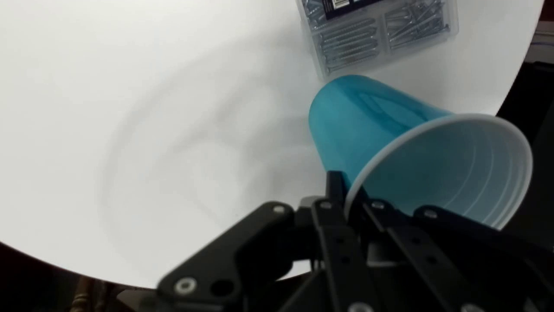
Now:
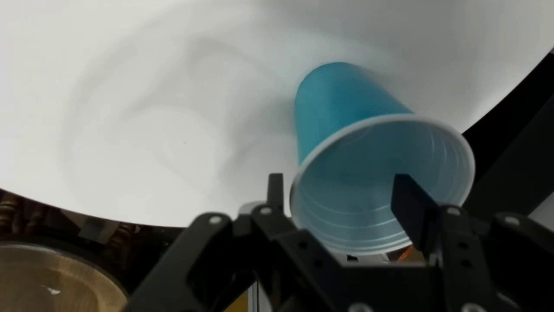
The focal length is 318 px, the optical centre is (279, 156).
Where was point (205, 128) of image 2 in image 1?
[250, 200]
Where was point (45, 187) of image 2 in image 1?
[131, 272]
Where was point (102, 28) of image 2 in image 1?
[168, 145]
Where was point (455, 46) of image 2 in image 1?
[431, 99]
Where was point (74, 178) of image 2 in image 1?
[153, 260]
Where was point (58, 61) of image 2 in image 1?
[139, 174]
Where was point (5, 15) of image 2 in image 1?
[103, 151]
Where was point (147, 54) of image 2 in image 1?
[200, 155]
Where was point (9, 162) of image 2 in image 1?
[105, 256]
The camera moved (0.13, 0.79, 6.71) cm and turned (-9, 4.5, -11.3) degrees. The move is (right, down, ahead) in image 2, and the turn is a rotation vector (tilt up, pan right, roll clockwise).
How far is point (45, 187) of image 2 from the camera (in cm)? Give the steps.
Match in image 1: (131, 272)
Lens distortion: small
Corrected for the turn = (131, 272) rotated by (9, -4.5, 11.3) degrees = (90, 189)
Disparity in x = 90 - 45 = 45 px
Pixels from centre = 90 - 279 = -189 px
Depth = (focal length · move right - pixels from centre · move ahead) / disparity = (318 · 0.13 - (-189) · 6.71) / 45 = (41.34 - (-1268.19)) / 45 = 1309.53 / 45 = 29.1 cm
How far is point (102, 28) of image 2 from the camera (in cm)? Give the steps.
Match in image 1: (168, 145)
Lens distortion: small
Corrected for the turn = (168, 145) rotated by (9, -4.5, 11.3) degrees = (146, 68)
Disparity in x = 146 - 102 = 44 px
Pixels from centre = 146 - 279 = -133 px
Depth = (focal length · move right - pixels from centre · move ahead) / disparity = (318 · 0.13 - (-133) · 6.71) / 44 = (41.34 - (-892.43)) / 44 = 933.77 / 44 = 21.2 cm
